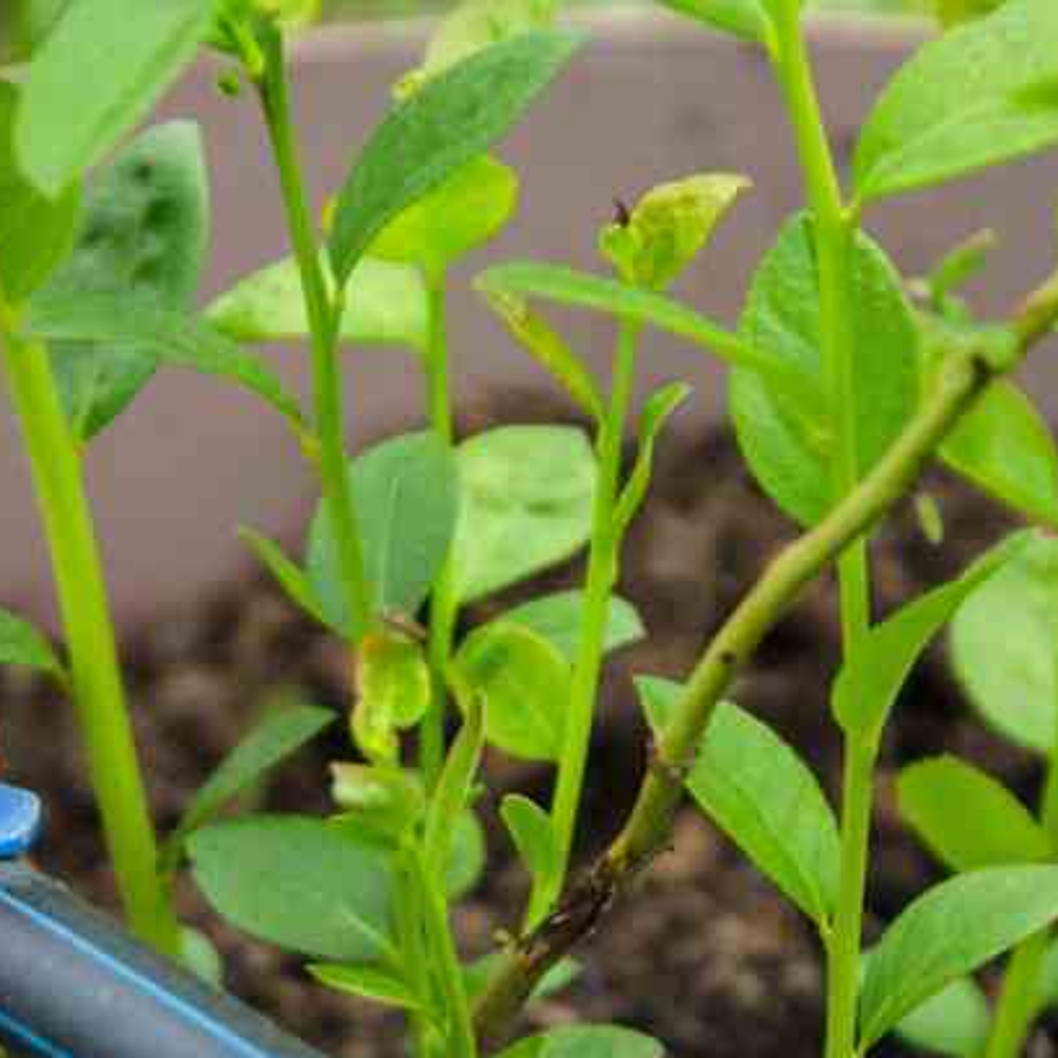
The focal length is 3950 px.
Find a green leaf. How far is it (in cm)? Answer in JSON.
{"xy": [641, 312], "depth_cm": 32.4}
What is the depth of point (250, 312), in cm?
43.5
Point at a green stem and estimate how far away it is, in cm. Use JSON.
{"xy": [799, 574], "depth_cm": 32.8}
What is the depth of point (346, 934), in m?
0.411
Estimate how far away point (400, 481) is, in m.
0.423
